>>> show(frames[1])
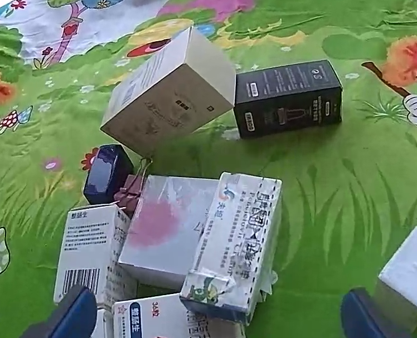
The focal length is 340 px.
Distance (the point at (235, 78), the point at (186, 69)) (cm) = 6.1
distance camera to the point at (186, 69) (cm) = 21.5
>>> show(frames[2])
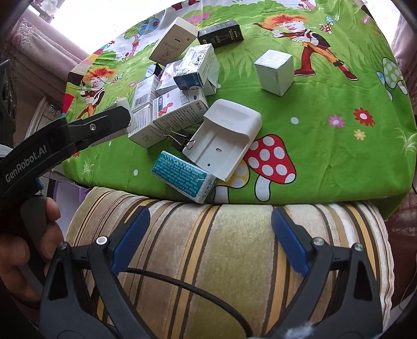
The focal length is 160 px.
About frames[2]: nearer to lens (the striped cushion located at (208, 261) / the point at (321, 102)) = striped cushion located at (208, 261)
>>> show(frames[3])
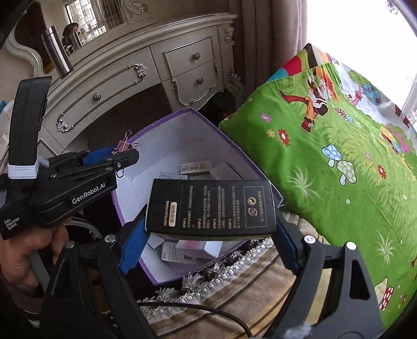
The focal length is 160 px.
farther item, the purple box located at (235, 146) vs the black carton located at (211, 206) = purple box
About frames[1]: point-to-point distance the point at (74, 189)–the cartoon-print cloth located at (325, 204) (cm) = 21.2
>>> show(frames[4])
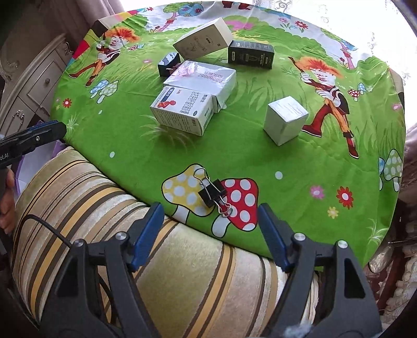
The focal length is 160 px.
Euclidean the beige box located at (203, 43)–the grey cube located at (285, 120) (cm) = 20.2
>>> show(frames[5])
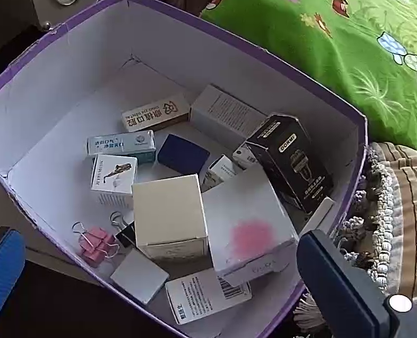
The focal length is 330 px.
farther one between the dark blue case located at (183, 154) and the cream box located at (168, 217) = dark blue case
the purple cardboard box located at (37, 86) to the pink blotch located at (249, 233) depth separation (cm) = 4.7
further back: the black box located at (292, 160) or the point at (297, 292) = black box located at (292, 160)
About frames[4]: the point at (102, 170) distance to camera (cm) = 19.9
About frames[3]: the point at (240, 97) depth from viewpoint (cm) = 75.2
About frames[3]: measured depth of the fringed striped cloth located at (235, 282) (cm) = 13.0
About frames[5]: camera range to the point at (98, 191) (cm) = 29.5
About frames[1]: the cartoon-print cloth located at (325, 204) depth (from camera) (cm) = 22.5
